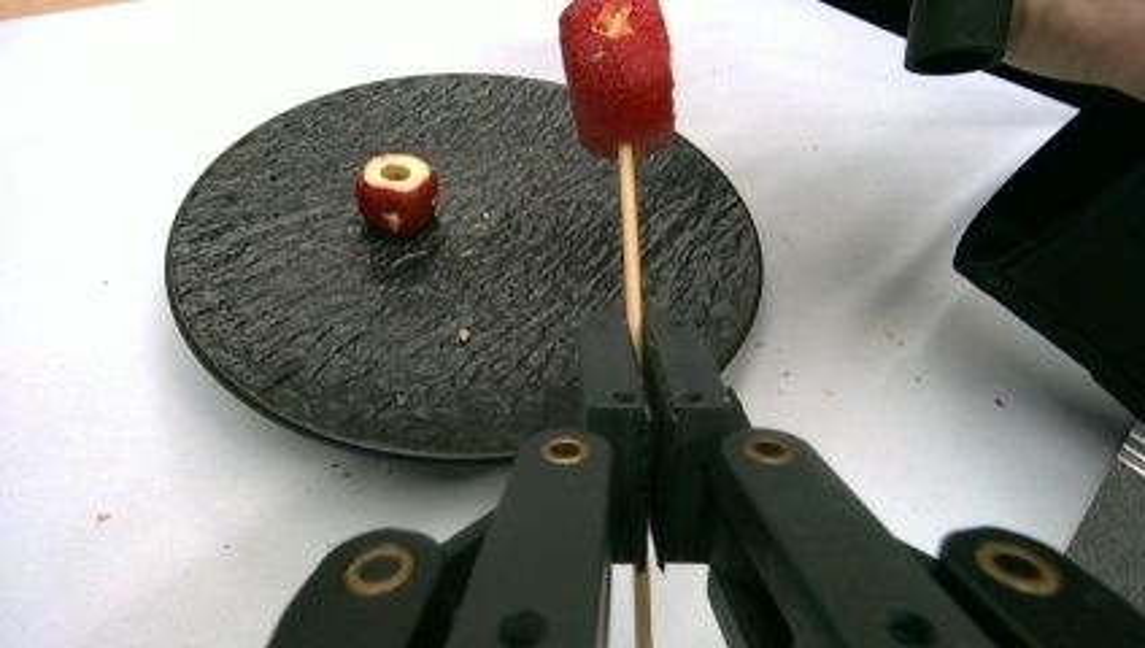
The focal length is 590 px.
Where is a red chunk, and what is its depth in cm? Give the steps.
Pixel: (614, 31)
Edge pixels: (568, 83), (670, 70)
Apparent size = sqrt((670 - 568)**2 + (83 - 70)**2) = 103 px
Actual size ~ 1.8 cm
Depth = focal length * actual size / apparent size = 590 * 1.8 / 103 = 10.3 cm
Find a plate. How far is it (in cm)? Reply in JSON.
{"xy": [392, 341], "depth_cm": 18.6}
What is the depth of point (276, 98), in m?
0.295
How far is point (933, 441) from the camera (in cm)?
19.7
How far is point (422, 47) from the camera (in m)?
0.349
